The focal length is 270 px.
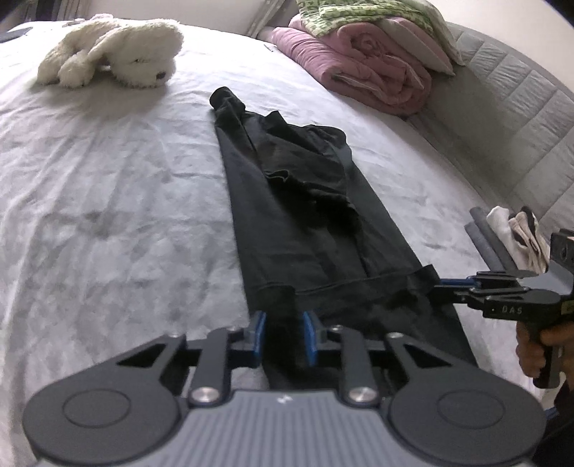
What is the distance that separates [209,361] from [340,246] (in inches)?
8.01

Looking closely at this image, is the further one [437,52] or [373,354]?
[437,52]

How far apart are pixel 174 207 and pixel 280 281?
10.7cm

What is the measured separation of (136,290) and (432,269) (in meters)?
0.288

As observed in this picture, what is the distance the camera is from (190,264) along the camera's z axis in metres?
0.185

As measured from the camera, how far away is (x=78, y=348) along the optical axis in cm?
11.5

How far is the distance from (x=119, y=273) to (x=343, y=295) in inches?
6.63

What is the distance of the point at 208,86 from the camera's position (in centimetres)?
40.7

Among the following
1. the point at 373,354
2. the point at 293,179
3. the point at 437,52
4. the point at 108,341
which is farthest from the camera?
the point at 437,52

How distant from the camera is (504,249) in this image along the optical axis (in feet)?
1.351

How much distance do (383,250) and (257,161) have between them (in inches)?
6.86

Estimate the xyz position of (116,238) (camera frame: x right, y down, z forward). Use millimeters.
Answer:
(-122, -11, 169)

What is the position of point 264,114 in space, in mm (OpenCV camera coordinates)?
(-31, -234, 409)

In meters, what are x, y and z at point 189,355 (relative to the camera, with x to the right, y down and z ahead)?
(-0.035, 0.038, 0.090)

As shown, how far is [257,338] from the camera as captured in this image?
0.102 meters

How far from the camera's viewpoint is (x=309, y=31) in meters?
0.744

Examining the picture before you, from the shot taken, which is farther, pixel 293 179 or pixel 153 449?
pixel 293 179

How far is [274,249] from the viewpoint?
0.730 feet

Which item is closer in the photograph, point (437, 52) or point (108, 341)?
point (108, 341)

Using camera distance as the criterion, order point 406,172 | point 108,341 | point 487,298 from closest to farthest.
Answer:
1. point 108,341
2. point 487,298
3. point 406,172

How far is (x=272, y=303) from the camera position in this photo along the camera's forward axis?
0.579 ft

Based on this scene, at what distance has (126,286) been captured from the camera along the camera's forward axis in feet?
0.501

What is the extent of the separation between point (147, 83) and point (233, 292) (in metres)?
0.372
